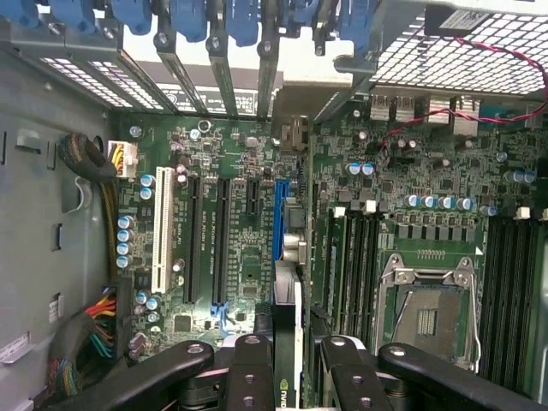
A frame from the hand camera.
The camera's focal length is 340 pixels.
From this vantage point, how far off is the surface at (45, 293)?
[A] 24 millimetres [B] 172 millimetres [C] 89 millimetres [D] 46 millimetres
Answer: B
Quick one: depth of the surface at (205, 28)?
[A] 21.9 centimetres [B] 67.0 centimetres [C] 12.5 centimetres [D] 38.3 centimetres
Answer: C
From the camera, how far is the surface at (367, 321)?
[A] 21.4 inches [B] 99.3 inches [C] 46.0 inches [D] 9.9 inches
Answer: D
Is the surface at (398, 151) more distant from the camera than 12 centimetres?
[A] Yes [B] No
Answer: A
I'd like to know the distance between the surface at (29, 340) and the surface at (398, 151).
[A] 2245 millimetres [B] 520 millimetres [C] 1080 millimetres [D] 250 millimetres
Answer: D
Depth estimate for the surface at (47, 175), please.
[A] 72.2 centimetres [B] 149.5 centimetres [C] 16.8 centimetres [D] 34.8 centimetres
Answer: C
